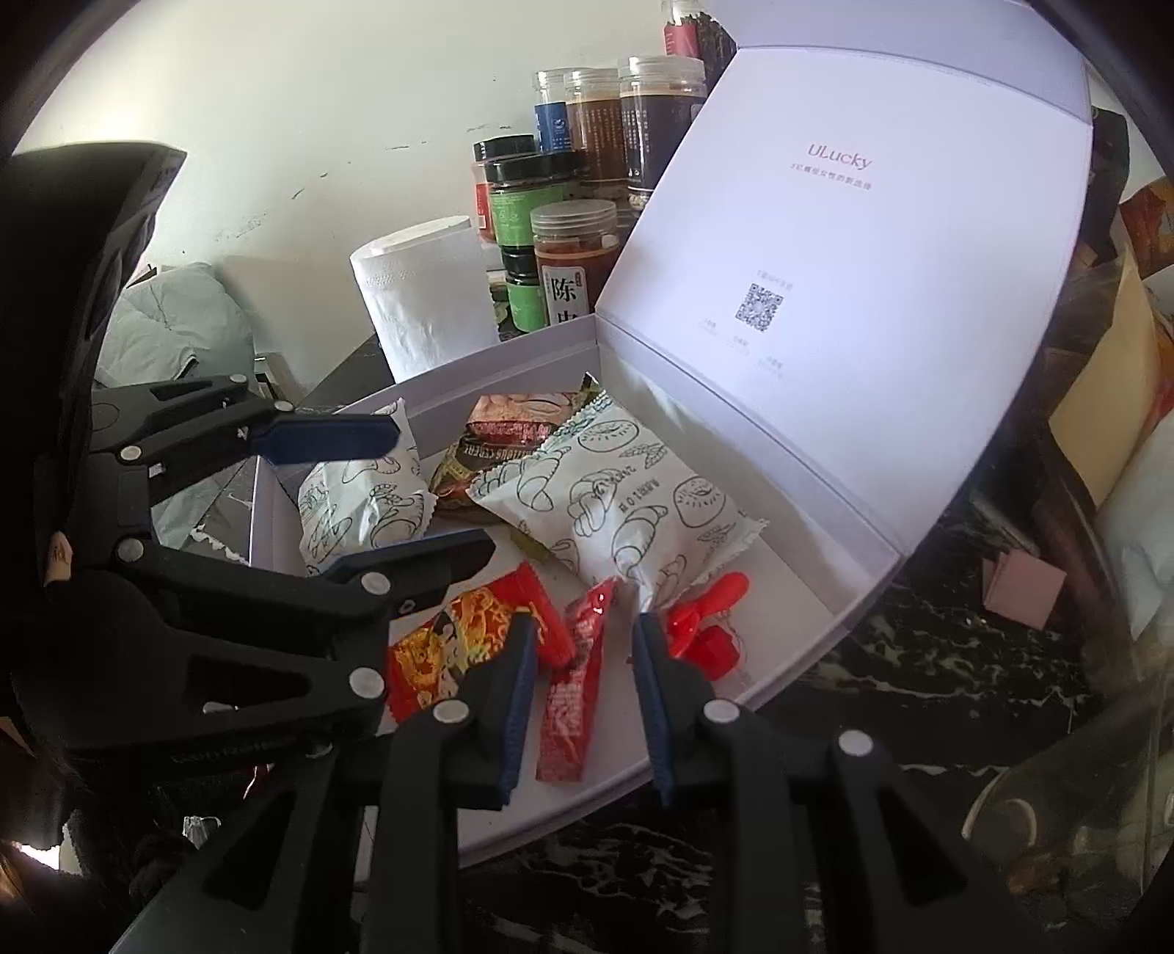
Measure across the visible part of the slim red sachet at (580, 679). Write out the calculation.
Actual span ≈ 1.8 cm
Opposite edges: (552, 675), (599, 683)
Span in the image = √((599 - 552)² + (683 - 675)²) = 48 px
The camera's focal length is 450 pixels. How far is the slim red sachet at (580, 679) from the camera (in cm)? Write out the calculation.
Depth = focal length · actual span / span in the image = 450 · 1.8 / 48 = 16.9 cm
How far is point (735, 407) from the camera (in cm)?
19.0
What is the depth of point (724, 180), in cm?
18.2
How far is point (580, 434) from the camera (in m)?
0.19
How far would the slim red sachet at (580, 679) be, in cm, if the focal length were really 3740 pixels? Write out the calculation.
Depth = focal length · actual span / span in the image = 3740 · 1.8 / 48 = 140.2 cm
